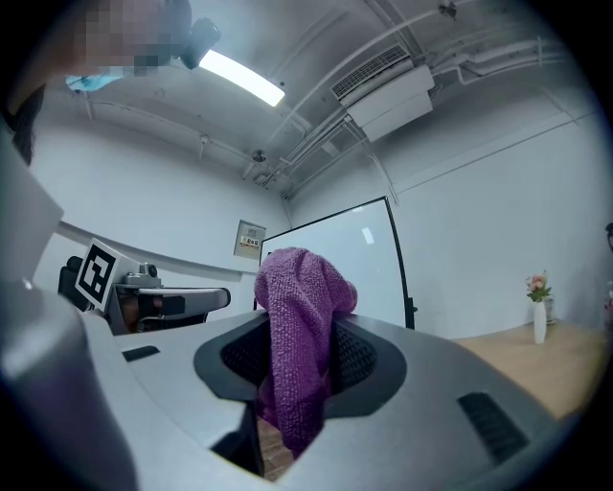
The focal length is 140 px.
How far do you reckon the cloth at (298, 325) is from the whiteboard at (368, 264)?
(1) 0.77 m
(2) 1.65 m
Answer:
1
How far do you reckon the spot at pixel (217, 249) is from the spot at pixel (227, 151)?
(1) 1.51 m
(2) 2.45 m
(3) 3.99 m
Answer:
1
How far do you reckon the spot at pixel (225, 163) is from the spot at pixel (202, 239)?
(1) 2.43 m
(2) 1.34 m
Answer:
2
